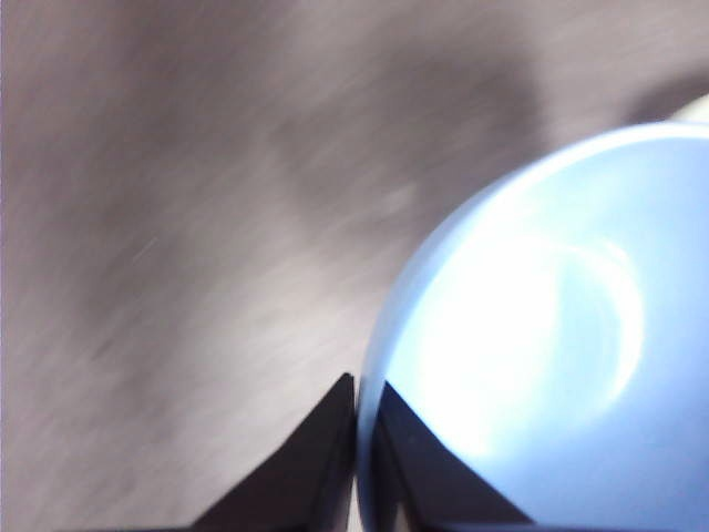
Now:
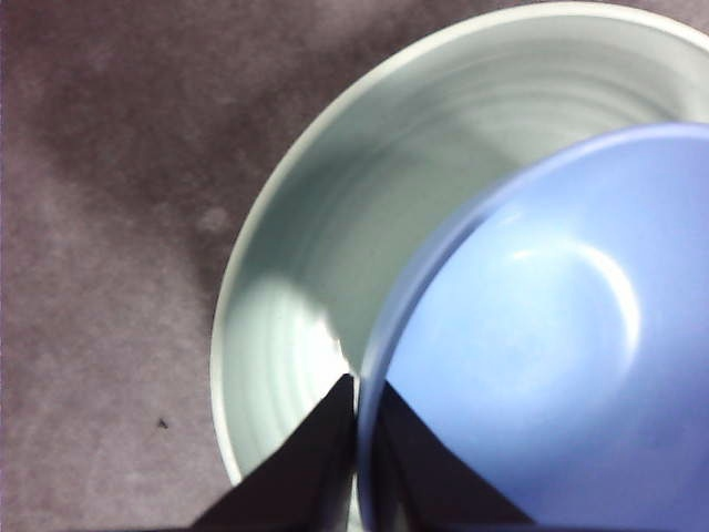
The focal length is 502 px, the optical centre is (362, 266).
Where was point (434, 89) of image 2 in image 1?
out of view
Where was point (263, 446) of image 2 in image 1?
[622, 251]
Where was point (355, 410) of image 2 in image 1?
on the gripper
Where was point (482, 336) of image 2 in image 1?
out of view
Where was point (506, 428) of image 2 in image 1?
out of view
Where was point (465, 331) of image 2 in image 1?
out of view
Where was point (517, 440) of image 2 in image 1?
out of view
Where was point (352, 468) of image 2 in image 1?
on the gripper
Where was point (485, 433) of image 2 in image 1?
out of view
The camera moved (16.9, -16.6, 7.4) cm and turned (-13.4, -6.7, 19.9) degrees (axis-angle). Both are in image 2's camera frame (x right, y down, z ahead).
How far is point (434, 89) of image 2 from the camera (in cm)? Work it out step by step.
Match in image 1: out of view, so can't triangulate
Depth: about 15.6 cm
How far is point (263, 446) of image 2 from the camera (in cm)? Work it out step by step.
Match in image 1: (622, 251)
Lens distortion: small
Without the rotation = (622, 251) rotated by (13.4, 6.7, -19.9) degrees = (673, 15)
Shift in y = 15 - 446 = -431 px
Pixels from centre = 15 - 266 = -251 px
Depth = (focal length * move down - pixels from centre * move ahead) / shift = (502 * (-16.6) - (-251) * 7.4) / (-431) = (-8333.2 - (-1857.4)) / (-431) = -6475.8 / (-431) = 15.0 cm
